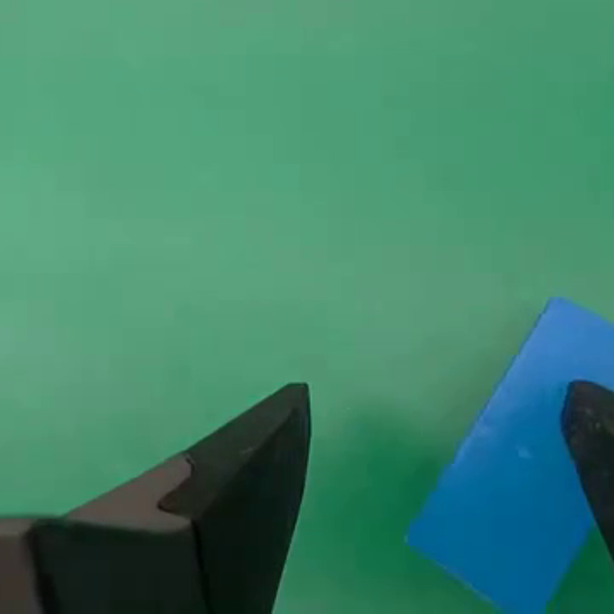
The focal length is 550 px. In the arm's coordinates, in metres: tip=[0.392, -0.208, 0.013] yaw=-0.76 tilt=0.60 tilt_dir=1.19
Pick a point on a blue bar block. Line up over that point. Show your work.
Blue bar block: at (544, 452)
Spot straight below the gripper: (449, 406)
Error right in the image ≈ 0.021 m
Error up in the image ≈ -0.009 m
Image right, in the arm's axes = (cos(yaw), sin(yaw)) = (cos(-0.76), sin(-0.76)) = (0.725, -0.689)
Image up, in the arm's axes = (-sin(yaw), cos(yaw)) = (0.689, 0.725)
Move = error right · image right + error up · image up = 0.021 · (0.725, -0.689) + (-0.009) · (0.689, 0.725) = (0.009, -0.021) m
Goal = tip + move = (0.392, -0.208) + (0.009, -0.021) = (0.401, -0.229) m
Distance to move = √(0.009² + (-0.021)²) = 0.023 m
Lined up already (within 0.02 m)? 0.023 ≥ 0.02, so no
